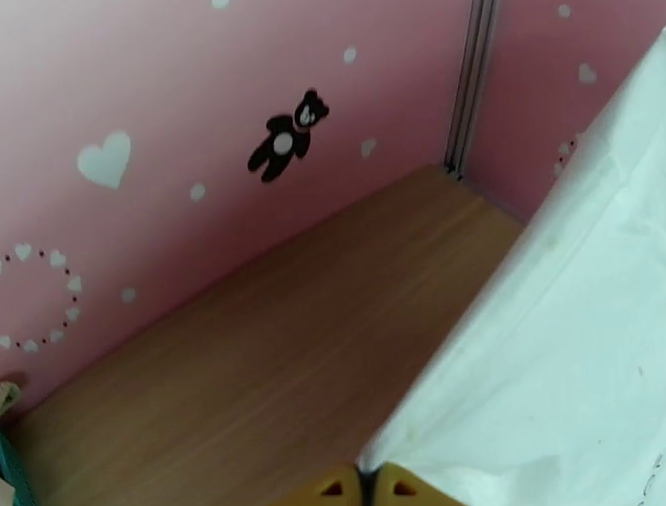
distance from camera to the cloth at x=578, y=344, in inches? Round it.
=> roughly 7in
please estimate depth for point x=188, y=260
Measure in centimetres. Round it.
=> roughly 58cm
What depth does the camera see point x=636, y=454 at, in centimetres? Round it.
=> roughly 19cm
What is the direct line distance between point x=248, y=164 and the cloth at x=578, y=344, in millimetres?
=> roughly 479mm
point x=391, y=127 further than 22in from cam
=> yes
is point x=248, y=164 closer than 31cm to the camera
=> no
